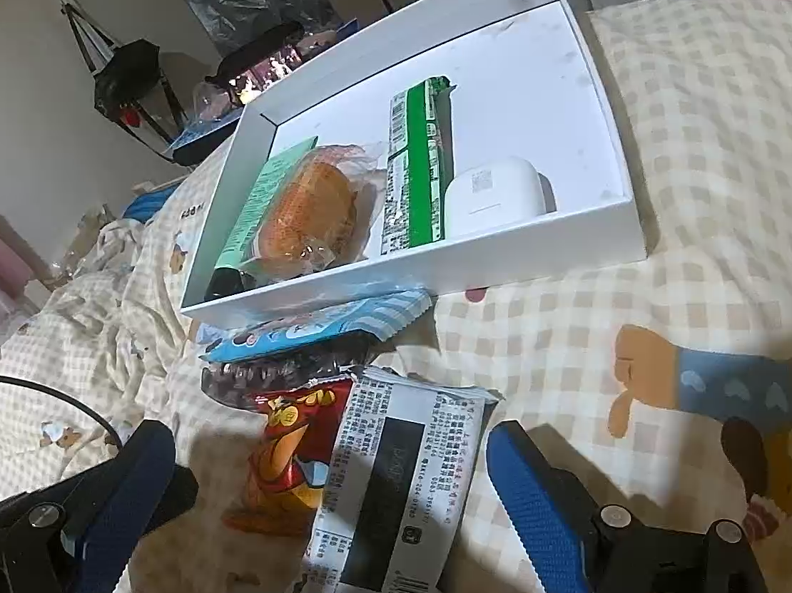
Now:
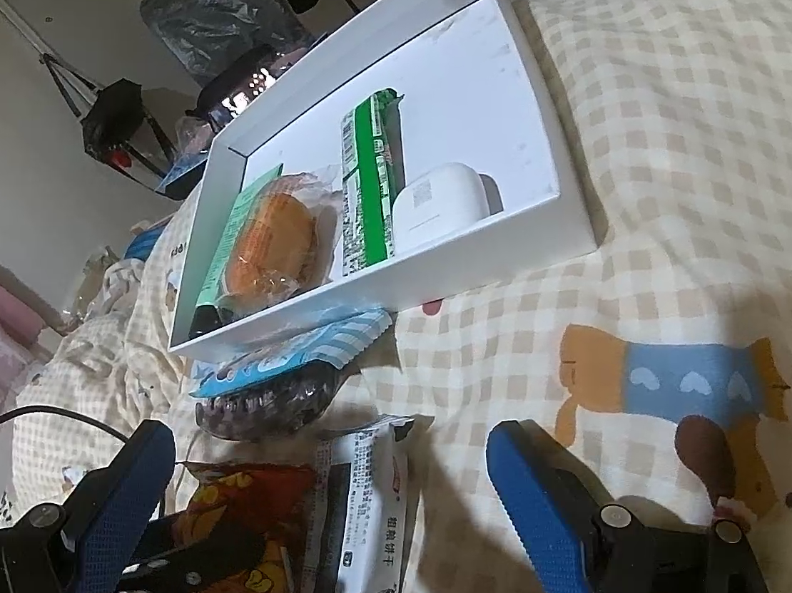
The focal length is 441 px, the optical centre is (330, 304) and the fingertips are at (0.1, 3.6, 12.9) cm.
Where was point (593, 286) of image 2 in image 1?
[646, 292]
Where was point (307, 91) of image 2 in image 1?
[351, 69]
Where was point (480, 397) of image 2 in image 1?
[531, 387]
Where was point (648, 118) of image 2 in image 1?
[708, 146]
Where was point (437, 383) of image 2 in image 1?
[480, 369]
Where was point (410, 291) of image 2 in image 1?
[456, 276]
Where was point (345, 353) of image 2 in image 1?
[389, 327]
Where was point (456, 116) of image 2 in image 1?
[512, 113]
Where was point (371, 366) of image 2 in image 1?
[408, 345]
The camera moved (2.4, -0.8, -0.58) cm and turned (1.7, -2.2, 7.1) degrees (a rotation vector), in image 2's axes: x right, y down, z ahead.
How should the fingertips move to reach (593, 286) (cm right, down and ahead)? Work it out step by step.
In image 1: (646, 292)
Lens distortion: too large to triangulate
Estimated depth ≈ 11.3 cm
Right of the camera ≈ 7.7 cm
Down from the camera ≈ -0.5 cm
From the fingertips = (right, down, depth) - fingertips = (7.7, -0.5, 11.3) - (0.1, 3.6, 12.9) = (7.6, -4.1, -1.6) cm
Between the fingers? no
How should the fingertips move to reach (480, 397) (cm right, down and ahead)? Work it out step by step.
In image 1: (531, 387)
Lens distortion: too large to triangulate
Estimated depth ≈ 13.2 cm
Right of the camera ≈ 4.8 cm
Down from the camera ≈ 2.9 cm
From the fingertips = (right, down, depth) - fingertips = (4.8, 2.9, 13.2) - (0.1, 3.6, 12.9) = (4.7, -0.7, 0.3) cm
Between the fingers? maybe
